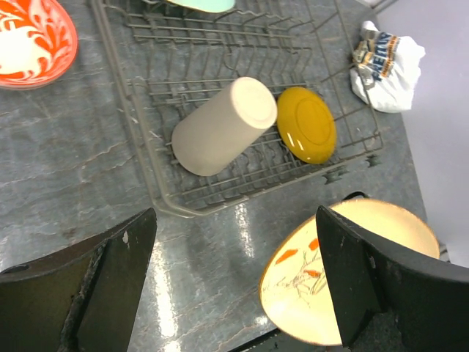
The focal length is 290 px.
(1) Is a small leftward camera yaw a good way to centre the yellow plate at (305,120)?
[1] yes [2] no
Solution: 2
(2) To grab the orange-patterned bowl at (38,32), should the gripper move toward the left or right side of the image?
[1] right [2] left
Solution: 2
